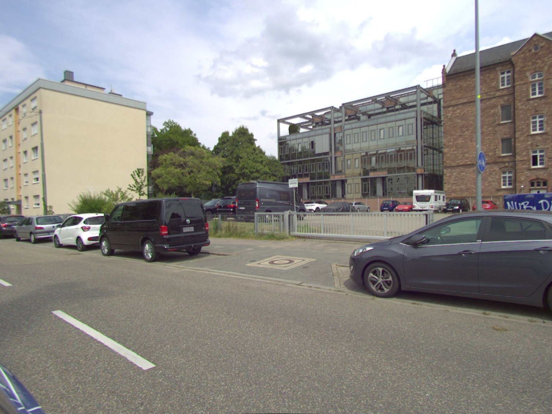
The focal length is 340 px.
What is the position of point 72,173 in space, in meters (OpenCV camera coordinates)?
(-24.10, -3.86, 41.07)

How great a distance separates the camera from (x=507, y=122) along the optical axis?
40.0 meters

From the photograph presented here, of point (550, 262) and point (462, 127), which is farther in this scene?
point (462, 127)

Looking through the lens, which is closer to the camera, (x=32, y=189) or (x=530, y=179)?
(x=530, y=179)

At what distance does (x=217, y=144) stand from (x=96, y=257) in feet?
168

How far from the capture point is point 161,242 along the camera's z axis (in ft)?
33.1

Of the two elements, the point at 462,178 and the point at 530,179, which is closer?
the point at 530,179

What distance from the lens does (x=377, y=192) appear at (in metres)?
51.0

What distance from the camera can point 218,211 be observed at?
1722 cm

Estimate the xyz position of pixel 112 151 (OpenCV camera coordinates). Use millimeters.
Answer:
(-21036, -6931, 44659)

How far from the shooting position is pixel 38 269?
28.5 feet

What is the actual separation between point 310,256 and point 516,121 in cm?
4107

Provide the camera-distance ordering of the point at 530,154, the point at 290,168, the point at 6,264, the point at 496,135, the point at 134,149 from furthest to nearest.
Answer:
the point at 290,168 → the point at 134,149 → the point at 496,135 → the point at 530,154 → the point at 6,264

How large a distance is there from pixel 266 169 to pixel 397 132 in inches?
789

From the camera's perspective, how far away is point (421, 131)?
47001 millimetres

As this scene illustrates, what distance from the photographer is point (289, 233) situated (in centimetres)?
1473

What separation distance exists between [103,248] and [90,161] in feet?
114

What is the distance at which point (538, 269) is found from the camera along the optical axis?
15.0ft

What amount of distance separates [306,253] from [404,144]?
42.7 metres

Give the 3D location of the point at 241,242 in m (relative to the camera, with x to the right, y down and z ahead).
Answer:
(-1.33, 1.32, 13.29)

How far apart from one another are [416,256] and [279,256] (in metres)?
4.55

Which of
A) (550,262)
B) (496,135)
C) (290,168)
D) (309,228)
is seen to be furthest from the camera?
(290,168)

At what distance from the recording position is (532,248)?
4.66 m
